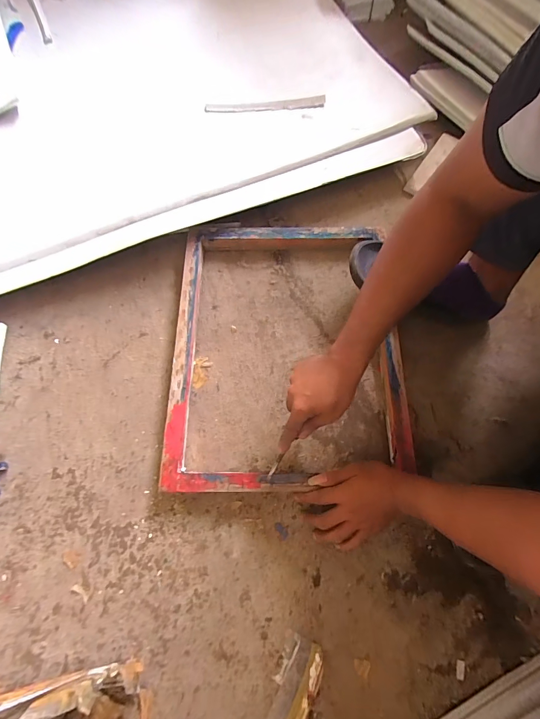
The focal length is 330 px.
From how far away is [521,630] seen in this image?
1.511ft

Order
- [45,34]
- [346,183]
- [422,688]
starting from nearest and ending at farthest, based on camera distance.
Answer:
[422,688] → [346,183] → [45,34]

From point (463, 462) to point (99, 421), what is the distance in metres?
0.623

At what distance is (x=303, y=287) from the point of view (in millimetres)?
657

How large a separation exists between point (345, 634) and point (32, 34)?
1.400m

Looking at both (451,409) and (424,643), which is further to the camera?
(451,409)

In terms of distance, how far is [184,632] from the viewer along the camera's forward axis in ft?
1.543

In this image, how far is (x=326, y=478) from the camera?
1.631ft

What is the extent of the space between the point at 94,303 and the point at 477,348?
72.9 centimetres

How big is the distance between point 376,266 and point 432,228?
6.9 cm

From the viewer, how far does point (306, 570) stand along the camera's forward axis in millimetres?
497

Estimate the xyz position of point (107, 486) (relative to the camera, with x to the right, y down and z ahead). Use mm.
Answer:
(-267, 209, 538)

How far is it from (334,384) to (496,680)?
455mm

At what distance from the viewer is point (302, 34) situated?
2.684 feet

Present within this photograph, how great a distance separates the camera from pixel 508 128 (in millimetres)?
263

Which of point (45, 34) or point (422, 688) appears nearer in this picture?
point (422, 688)

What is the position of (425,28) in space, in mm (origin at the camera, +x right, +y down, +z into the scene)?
(346, -740, 730)

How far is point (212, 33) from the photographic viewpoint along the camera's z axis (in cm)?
74.4

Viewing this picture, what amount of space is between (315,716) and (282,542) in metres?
0.208

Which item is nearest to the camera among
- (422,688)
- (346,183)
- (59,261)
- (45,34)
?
(422,688)

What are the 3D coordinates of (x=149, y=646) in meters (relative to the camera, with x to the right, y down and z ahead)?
(-0.170, 0.407, 0.463)

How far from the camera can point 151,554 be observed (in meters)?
0.505

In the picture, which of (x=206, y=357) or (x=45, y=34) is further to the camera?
(x=45, y=34)
